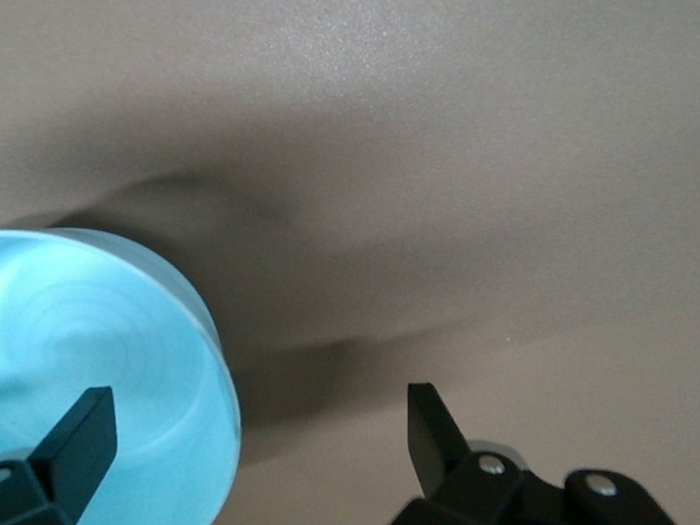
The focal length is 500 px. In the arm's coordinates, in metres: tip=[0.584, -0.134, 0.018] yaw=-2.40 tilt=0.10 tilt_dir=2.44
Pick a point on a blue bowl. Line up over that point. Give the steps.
Blue bowl: at (1, 322)
Where the gripper would land: (265, 357)
Error right in the image: about -0.097 m
Error up in the image: about 0.017 m
Image right, in the arm's axes = (cos(yaw), sin(yaw)) = (cos(-2.40), sin(-2.40)) = (-0.737, -0.675)
Image up, in the arm's axes = (-sin(yaw), cos(yaw)) = (0.675, -0.737)
Move = error right * image right + error up * image up = -0.097 * (-0.737, -0.675) + 0.017 * (0.675, -0.737) = (0.083, 0.053) m
Target = tip + move = (0.584, -0.134) + (0.083, 0.053) = (0.667, -0.081) m
Length of the move = sqrt(0.083^2 + 0.053^2) = 0.098 m
Lined up to begin with (within 0.02 m)? 0.098 >= 0.02, so no
